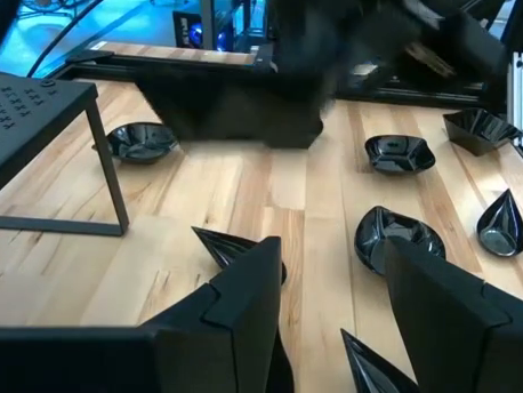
(1) What's the overall length of the squarish black dish located at x=399, y=153, in centimetres? A rough figure will do.
Solution: 9 centimetres
